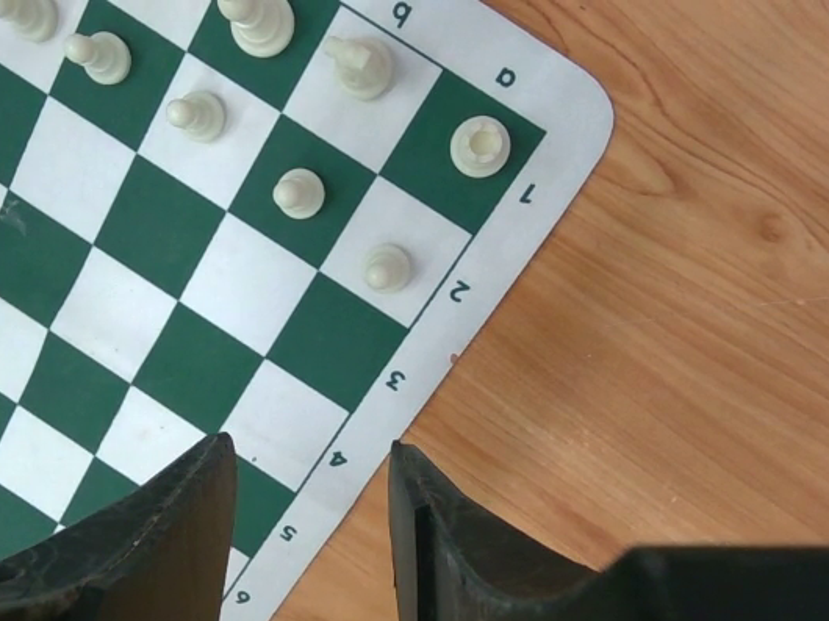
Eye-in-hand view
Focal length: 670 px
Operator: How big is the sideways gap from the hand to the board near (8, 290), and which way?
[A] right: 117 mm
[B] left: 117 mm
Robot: [B]
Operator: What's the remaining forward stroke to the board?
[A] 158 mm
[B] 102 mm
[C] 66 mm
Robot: [B]
